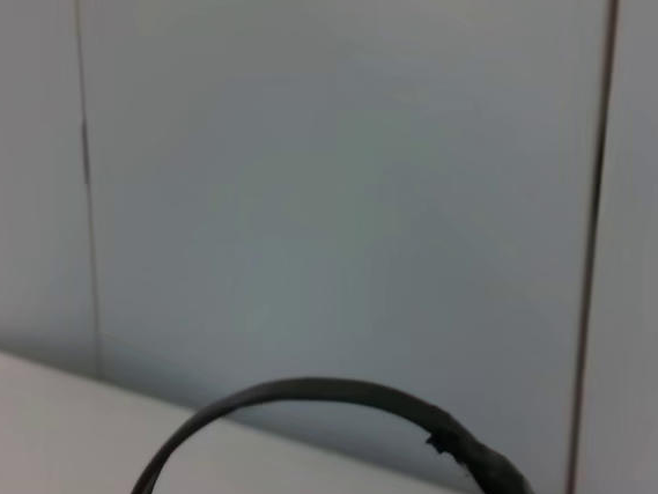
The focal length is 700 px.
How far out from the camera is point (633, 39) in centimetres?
32.9

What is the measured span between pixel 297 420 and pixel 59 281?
9.95 inches

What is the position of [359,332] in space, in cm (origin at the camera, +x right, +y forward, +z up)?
(1.9, 45.2, -5.5)

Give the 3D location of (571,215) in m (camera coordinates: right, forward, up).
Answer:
(0.126, 0.362, 0.016)

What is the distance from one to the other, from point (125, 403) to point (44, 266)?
0.517ft

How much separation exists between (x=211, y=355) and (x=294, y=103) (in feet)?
0.672

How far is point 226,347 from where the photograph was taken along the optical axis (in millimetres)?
522

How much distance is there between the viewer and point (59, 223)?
0.592m

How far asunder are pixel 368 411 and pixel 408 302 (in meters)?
0.084

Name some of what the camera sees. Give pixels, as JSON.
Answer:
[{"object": "handle", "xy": [312, 392]}]

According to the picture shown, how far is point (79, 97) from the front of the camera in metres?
0.554

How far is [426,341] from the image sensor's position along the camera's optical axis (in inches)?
16.75

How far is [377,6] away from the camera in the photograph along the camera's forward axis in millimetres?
401

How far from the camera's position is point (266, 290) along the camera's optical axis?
491 mm

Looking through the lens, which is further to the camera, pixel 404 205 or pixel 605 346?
pixel 404 205

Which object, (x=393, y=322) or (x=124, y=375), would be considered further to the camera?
(x=124, y=375)

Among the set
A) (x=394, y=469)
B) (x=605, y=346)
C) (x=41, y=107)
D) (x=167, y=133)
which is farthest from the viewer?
(x=41, y=107)

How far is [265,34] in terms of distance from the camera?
44.9cm
